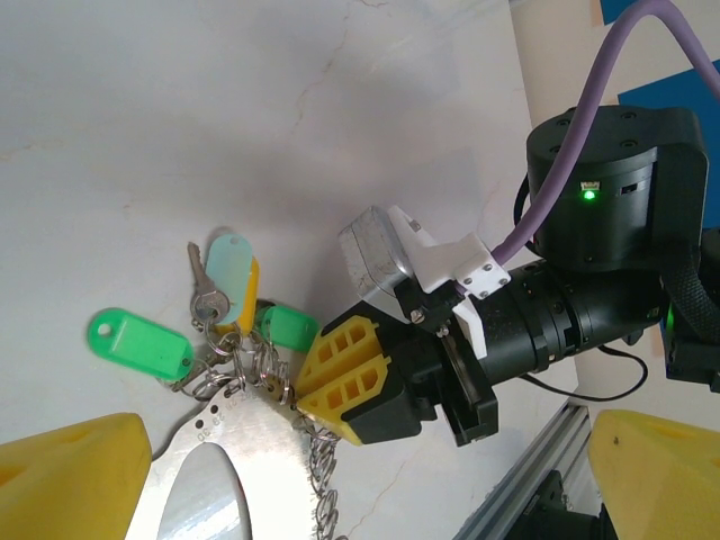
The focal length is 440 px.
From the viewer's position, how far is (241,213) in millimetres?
253

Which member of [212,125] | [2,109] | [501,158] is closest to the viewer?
[2,109]

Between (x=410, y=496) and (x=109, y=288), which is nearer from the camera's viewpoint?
(x=109, y=288)

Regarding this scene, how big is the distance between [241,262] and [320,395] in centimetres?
8.2

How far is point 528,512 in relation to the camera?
1.586 feet

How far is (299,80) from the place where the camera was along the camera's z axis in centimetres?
30.7

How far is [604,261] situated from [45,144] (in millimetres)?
250

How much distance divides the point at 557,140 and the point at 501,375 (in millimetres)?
119

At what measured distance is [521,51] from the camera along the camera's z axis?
769mm

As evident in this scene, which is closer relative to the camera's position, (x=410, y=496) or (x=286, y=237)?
(x=286, y=237)

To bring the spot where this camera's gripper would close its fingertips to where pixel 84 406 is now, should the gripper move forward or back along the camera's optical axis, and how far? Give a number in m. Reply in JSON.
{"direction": "forward", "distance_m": 0.085}

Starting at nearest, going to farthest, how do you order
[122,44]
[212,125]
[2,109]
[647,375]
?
[2,109], [122,44], [212,125], [647,375]

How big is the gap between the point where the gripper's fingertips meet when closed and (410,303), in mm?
85

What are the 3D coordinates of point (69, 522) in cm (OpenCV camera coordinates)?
(-4.8, 4.1, 7.1)

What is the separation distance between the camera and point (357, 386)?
0.748 feet

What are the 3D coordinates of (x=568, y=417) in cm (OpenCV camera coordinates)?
(32.3, 23.1, 68.2)

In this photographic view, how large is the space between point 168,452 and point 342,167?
0.220 metres

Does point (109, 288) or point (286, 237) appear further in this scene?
point (286, 237)

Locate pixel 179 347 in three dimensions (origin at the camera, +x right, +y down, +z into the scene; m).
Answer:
(-0.086, 0.037, 0.208)

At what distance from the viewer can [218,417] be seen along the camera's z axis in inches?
8.70

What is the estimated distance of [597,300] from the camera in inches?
8.78

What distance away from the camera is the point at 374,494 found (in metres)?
0.304

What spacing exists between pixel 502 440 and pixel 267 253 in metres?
0.350

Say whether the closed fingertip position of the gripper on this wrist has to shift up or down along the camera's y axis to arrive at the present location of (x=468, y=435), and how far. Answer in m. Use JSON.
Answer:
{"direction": "down", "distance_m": 0.046}

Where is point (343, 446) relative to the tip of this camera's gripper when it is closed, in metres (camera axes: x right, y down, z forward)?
(-0.013, 0.080, 0.193)

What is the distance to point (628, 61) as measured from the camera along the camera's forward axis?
26.51 inches

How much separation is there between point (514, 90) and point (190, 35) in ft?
1.899
